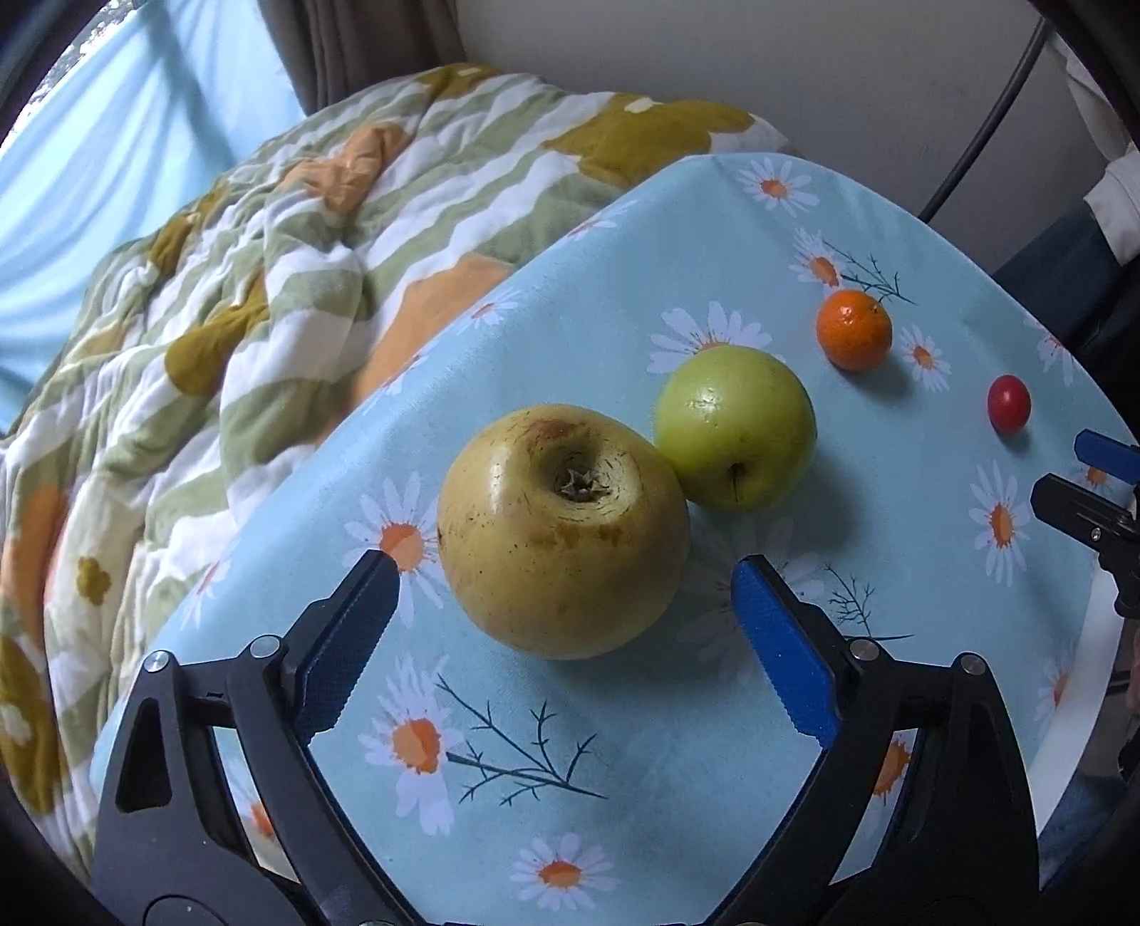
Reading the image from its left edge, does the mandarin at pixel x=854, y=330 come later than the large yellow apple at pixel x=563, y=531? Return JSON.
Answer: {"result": "yes"}
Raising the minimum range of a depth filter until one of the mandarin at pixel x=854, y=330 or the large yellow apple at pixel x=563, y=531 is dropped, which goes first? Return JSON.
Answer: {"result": "the large yellow apple"}
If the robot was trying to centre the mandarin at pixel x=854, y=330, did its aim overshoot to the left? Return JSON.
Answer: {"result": "yes"}
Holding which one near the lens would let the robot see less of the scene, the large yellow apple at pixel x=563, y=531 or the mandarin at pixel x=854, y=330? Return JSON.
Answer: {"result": "the large yellow apple"}
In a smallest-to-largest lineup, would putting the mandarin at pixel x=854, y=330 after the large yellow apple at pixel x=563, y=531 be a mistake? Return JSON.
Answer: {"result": "yes"}
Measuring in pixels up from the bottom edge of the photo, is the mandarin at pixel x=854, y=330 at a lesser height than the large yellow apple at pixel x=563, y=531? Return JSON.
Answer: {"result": "no"}
